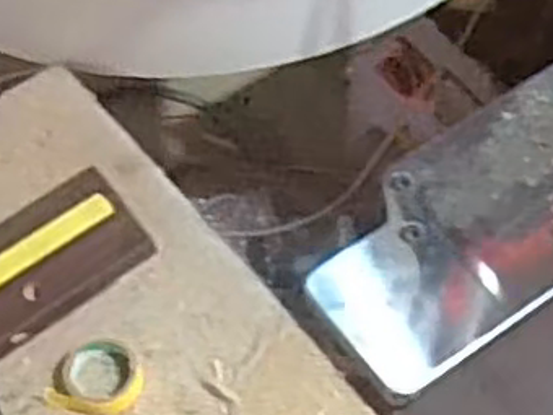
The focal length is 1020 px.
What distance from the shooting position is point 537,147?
69.6cm

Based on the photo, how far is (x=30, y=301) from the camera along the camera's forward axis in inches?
23.91

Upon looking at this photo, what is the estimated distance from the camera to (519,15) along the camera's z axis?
1.09 meters

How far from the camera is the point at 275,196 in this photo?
1.68 metres

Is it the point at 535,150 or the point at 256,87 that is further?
the point at 256,87

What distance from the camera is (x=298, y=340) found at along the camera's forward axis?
0.65m

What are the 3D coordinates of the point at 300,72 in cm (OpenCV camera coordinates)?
(4.3, -24.7, 188.9)

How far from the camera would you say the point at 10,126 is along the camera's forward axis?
2.429 ft

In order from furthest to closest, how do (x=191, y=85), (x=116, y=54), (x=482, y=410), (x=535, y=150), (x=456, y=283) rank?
(x=191, y=85) > (x=456, y=283) > (x=116, y=54) > (x=535, y=150) > (x=482, y=410)

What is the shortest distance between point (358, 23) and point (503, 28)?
0.38 meters

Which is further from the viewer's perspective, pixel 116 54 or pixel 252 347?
pixel 116 54

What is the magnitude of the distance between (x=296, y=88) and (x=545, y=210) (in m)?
1.25

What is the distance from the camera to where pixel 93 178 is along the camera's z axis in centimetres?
63.7

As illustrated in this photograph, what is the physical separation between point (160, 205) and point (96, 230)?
0.09m

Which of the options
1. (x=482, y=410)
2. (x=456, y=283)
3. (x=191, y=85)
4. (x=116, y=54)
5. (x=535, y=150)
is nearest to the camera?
(x=482, y=410)

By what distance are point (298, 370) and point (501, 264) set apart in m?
0.40

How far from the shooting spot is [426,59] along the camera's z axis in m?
1.26

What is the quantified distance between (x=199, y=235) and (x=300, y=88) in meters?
1.24

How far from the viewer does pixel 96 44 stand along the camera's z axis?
77.4cm

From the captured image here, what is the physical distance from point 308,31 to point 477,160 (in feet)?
0.55

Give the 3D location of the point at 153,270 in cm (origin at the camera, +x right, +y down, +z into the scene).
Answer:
(-8.2, 4.2, 67.9)

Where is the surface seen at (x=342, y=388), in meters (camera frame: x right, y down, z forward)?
(0.041, 0.112, 0.632)

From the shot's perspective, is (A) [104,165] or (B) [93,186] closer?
(B) [93,186]
